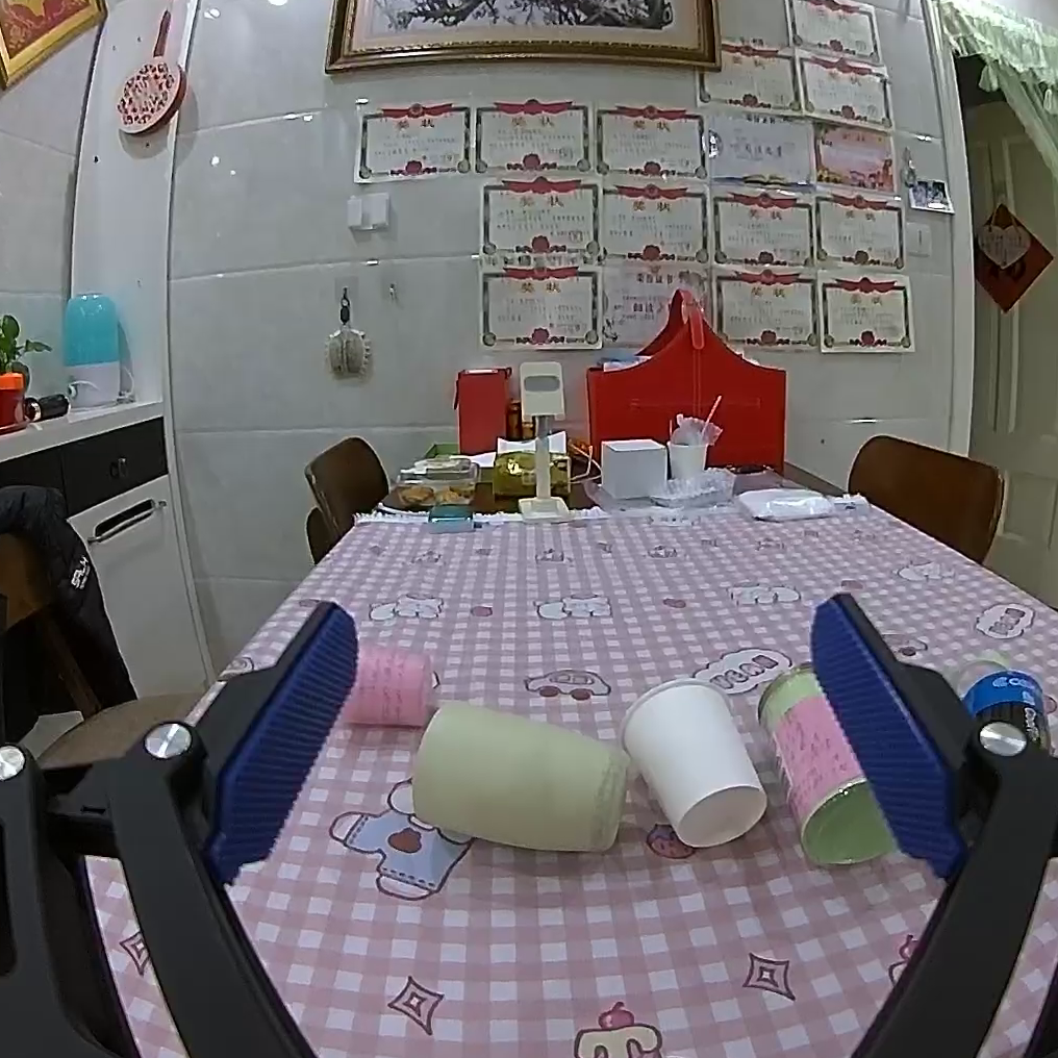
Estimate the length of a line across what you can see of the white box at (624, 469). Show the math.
Real size ≈ 11.2 cm
Opposite edges: (601, 469), (666, 469)
Apparent size = 666 - 601 = 65 px
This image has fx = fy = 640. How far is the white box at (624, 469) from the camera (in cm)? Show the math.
Depth = focal length * real size / apparent size = 640 * 11.2 / 65 = 110.3 cm
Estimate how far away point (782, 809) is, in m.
0.328
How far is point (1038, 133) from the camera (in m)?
1.411
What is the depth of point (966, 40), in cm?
135.9
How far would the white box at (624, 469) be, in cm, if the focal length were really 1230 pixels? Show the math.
Depth = focal length * real size / apparent size = 1230 * 11.2 / 65 = 211.9 cm
